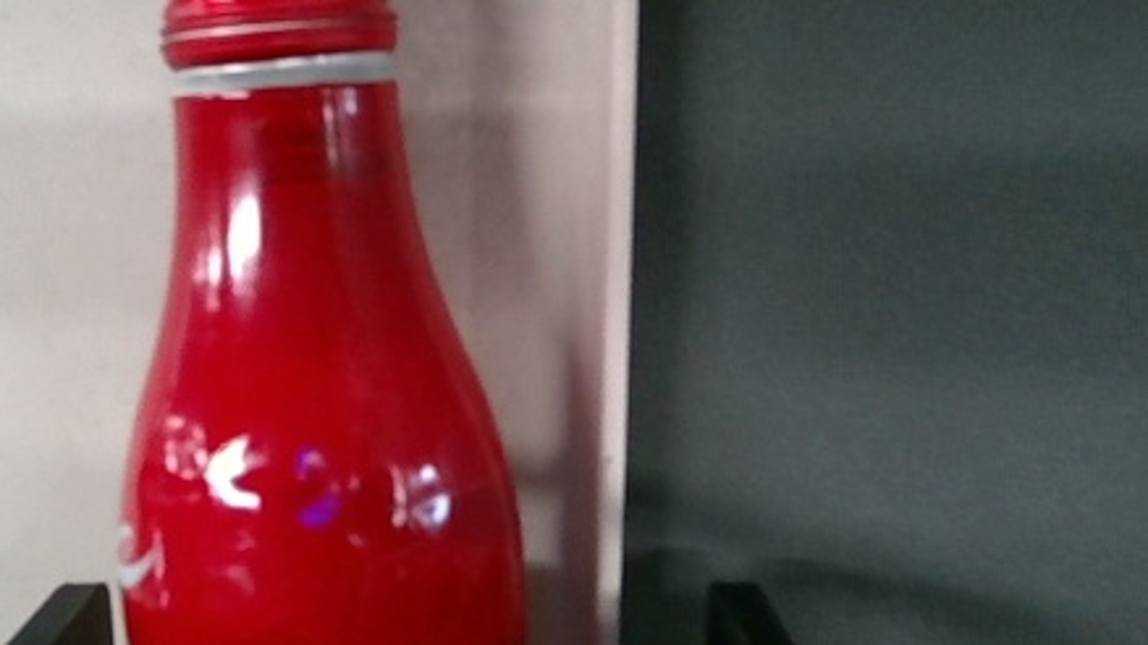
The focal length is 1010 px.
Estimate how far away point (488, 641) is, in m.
0.127
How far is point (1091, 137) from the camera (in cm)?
14.5
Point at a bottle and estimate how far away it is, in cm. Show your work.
Pixel: (315, 491)
Opposite edges: (148, 386), (483, 386)
Span in pixels = 483 - 148 = 335 px
Actual span ≈ 4.2 cm
Depth = focal length · actual span / span in pixels = 1010 · 4.2 / 335 = 12.7 cm
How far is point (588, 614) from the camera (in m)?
0.167
